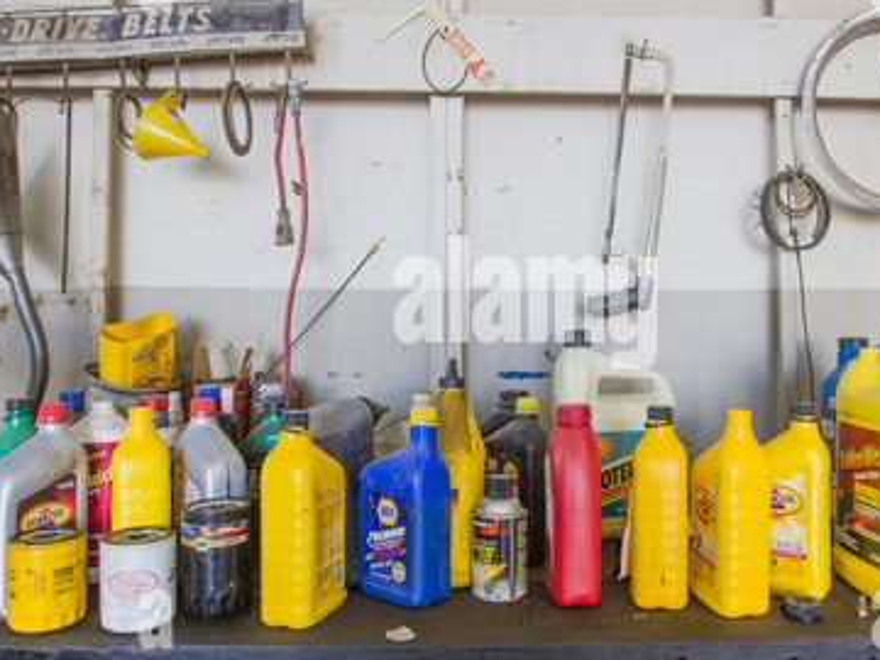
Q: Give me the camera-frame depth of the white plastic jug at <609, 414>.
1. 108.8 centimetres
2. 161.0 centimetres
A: 1
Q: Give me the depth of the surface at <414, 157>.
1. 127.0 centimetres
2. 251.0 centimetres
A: 1
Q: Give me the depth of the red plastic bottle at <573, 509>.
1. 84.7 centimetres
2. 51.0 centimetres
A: 1
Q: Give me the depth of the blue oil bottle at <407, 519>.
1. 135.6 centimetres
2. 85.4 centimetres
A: 2
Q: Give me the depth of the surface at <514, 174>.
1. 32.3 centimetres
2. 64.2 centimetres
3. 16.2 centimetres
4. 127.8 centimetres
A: 4
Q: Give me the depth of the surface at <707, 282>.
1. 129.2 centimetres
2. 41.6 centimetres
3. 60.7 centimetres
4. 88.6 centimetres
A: 1
